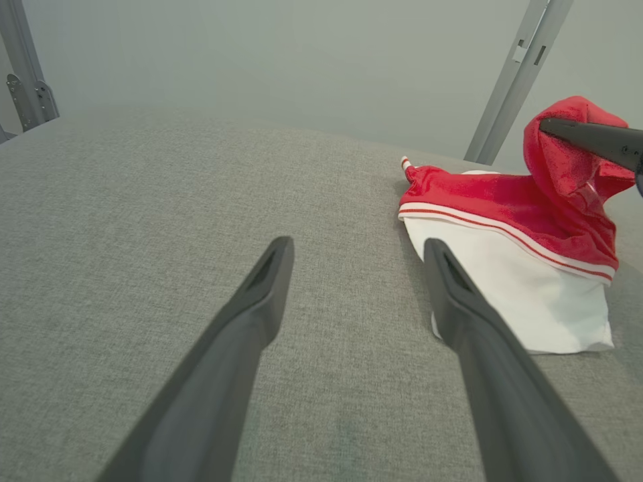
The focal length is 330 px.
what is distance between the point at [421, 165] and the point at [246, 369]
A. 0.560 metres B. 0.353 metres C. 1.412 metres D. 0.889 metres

B

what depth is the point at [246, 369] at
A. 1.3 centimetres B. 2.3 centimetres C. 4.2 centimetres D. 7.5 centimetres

D

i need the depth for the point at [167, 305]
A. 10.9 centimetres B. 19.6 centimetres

B

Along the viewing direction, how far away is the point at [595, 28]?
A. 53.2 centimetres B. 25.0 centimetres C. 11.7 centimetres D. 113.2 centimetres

A

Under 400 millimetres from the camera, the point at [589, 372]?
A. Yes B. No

A

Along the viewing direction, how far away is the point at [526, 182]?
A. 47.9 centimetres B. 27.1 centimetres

B

